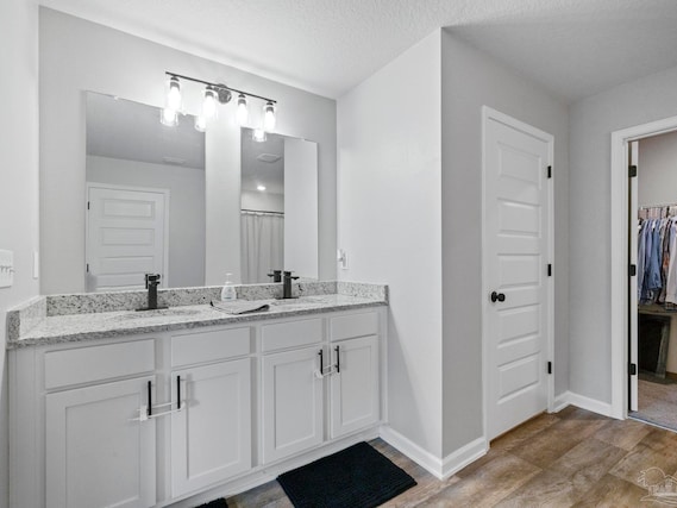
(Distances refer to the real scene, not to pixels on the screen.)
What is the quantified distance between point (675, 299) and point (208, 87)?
4192 millimetres

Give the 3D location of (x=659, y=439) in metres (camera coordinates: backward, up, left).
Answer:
(-2.16, -1.16, -2.01)

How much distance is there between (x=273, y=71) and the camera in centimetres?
216

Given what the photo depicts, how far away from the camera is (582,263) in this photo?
2633 mm

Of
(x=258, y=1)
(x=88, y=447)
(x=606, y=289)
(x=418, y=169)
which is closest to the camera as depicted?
(x=88, y=447)

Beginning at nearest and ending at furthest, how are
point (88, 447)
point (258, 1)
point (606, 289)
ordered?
point (88, 447)
point (258, 1)
point (606, 289)

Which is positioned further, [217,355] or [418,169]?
[418,169]

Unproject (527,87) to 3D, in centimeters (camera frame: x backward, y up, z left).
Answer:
(-234, 115, -131)

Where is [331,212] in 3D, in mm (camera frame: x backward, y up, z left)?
(-2526, 319, 60)

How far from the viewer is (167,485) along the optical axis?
139cm

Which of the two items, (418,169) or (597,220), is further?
(597,220)

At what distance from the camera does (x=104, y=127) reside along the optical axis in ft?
5.61

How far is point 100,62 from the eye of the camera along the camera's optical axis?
169 centimetres

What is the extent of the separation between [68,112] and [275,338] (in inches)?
61.7

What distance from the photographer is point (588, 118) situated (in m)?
2.62

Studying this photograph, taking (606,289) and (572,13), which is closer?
(572,13)

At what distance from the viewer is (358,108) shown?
7.76ft

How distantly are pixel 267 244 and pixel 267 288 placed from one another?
0.99 ft

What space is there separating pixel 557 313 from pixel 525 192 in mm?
1006

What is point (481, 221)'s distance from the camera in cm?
199

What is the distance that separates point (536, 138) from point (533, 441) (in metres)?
2.02

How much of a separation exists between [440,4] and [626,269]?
218cm

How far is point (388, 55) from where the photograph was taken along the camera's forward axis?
2027 mm
